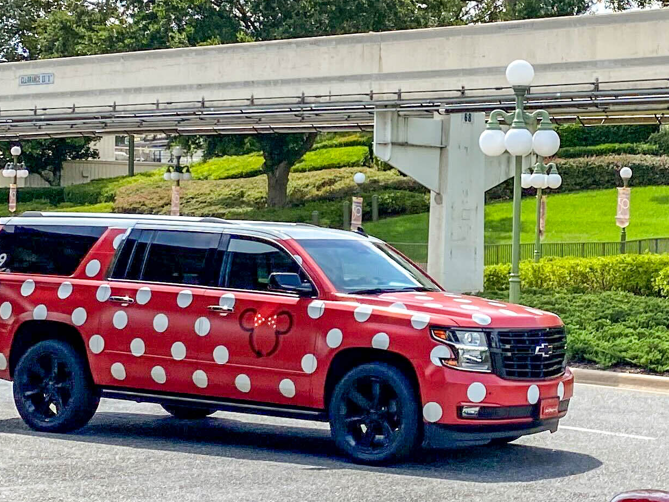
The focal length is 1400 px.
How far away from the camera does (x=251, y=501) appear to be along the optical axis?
9899 mm

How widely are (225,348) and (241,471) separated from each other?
1350mm

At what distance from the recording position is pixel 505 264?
36466mm

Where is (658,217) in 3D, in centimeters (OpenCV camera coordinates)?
(1246, -127, 5450)

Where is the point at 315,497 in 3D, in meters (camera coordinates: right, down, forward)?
(-0.14, 1.79, 10.09)

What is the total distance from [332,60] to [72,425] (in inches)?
1129

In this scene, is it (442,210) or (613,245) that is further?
(613,245)

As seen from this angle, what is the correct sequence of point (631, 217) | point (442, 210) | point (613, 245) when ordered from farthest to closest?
1. point (631, 217)
2. point (613, 245)
3. point (442, 210)

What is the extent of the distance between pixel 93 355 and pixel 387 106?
80.4 feet

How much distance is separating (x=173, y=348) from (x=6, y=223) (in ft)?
7.88

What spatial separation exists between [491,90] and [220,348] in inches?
992

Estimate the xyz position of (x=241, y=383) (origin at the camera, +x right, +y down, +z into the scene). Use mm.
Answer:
(-804, 1146, 12058)

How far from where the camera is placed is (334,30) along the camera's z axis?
212 feet

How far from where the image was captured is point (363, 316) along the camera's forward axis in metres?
11.6

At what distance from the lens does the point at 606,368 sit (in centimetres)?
1956

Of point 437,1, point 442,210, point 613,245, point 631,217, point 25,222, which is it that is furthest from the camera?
point 437,1

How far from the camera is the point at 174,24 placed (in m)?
65.9

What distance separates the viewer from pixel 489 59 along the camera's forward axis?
37.4 metres

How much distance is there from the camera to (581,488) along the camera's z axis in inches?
422

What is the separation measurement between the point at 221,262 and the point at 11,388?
14.5 feet

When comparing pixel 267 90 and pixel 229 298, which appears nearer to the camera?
pixel 229 298

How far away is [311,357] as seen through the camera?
11781mm
